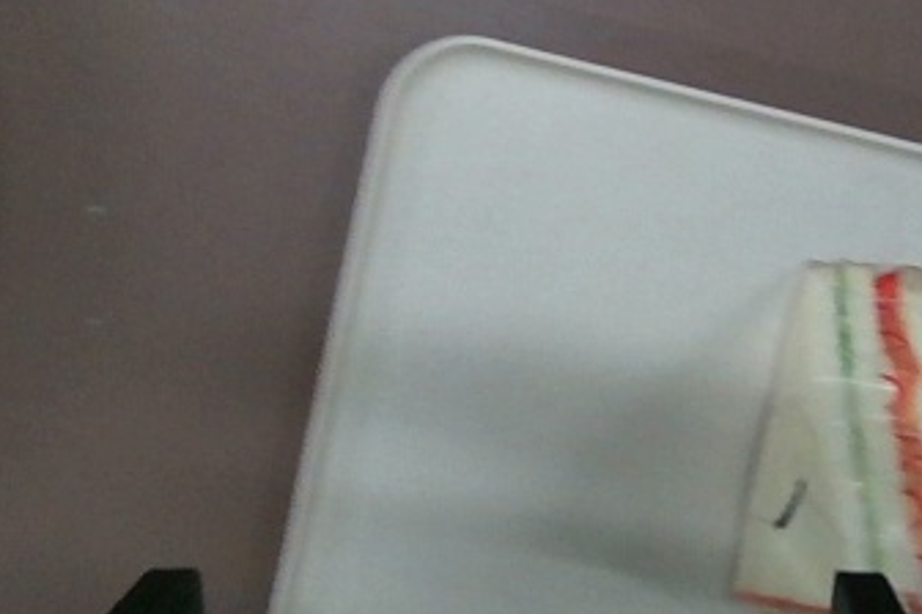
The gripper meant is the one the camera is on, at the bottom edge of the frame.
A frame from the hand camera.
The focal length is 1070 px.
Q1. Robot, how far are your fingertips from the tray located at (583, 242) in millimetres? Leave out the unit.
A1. 259

